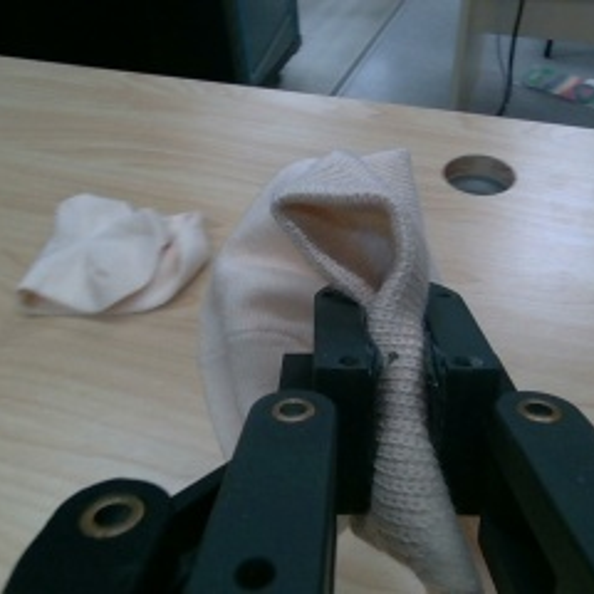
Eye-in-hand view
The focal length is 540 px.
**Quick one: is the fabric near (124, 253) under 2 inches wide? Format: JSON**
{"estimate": false}

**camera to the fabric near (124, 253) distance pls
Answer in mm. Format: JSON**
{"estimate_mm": 304}

